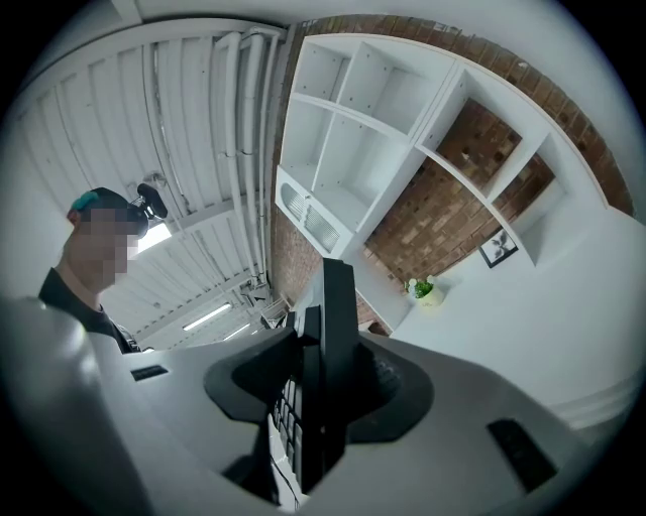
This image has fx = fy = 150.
(1) how far apart the keyboard seen at [329, 353] and the spot at pixel [259, 197]
A rough figure will do. Spell it out.
Solution: one hundred ninety centimetres
(2) how far apart the spot at pixel [254, 144] and the spot at pixel [263, 170]
A rough figure will do. Spell it out.
Solution: twenty-nine centimetres
(3) how far apart the spot at pixel [294, 292] and the spot at pixel [436, 324]
A rough figure will do. Spell it out.
Solution: two hundred fifty-one centimetres
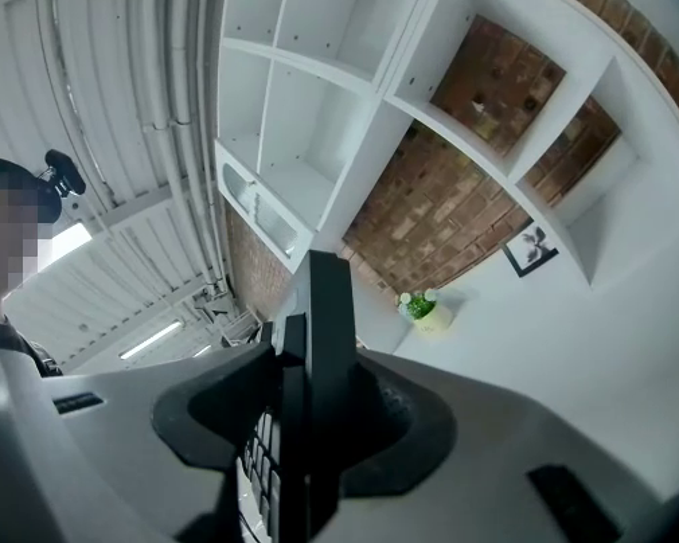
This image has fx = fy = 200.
(4) how far apart the spot at pixel [381, 321] and the keyboard seen at [328, 309]
A rough figure will do. Spell it out.
Solution: eighty-two centimetres
(5) how far apart the spot at pixel [225, 133] and the spot at pixel [205, 262]
A rough figure will do. Spell it out.
Solution: two hundred two centimetres
(6) how far apart the spot at pixel [170, 102] and the spot at pixel [375, 256]
A rough figure will do. Spell it out.
Solution: one hundred sixty-six centimetres
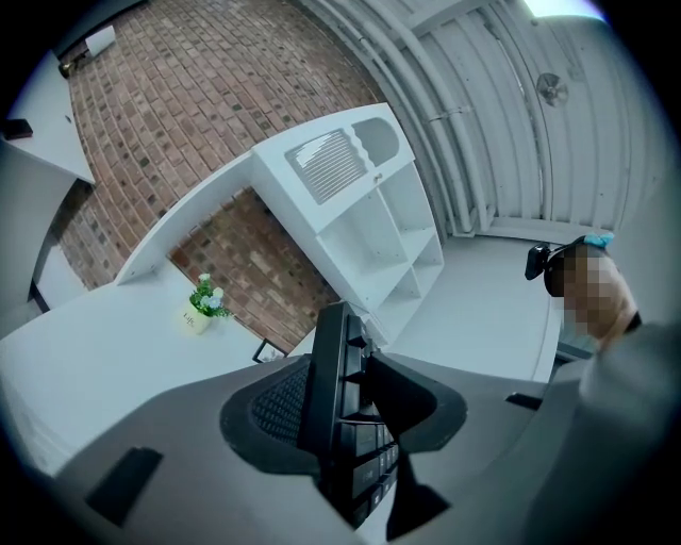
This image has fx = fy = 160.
(7) how far apart the spot at pixel [275, 229] and the keyboard seen at [331, 341]
A rough figure will do. Spell it out.
Solution: sixty-nine centimetres
(8) how far apart the spot at pixel [475, 195] and the spot at pixel [251, 231]
A rough figure will do. Spell it out.
Solution: one hundred fifty-three centimetres
(9) how far apart the spot at pixel [438, 171] and the spot at pixel [419, 309]
A rough figure will do. Spell it out.
Solution: one hundred fifteen centimetres
